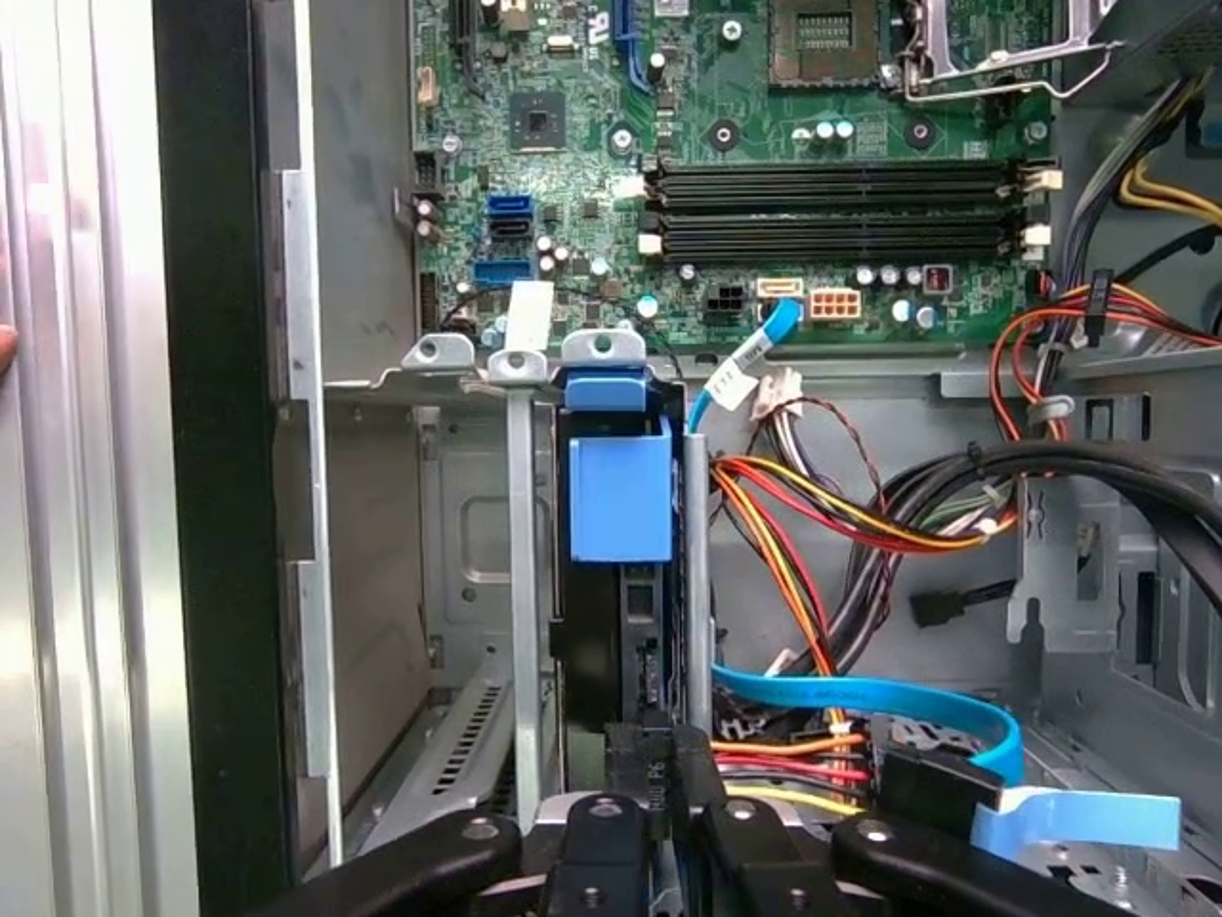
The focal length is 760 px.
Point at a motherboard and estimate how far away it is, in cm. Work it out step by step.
Position in the image: (680, 161)
Edge pixels: (415, 176), (1028, 176)
Apparent size = 1028 − 415 = 613 px
Physical size ≈ 22.9 cm
Distance from the camera = focal length × physical size / apparent size = 760 × 22.9 / 613 = 28.4 cm
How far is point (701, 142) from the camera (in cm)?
29.0
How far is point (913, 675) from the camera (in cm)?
31.6
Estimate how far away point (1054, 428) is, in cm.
27.0
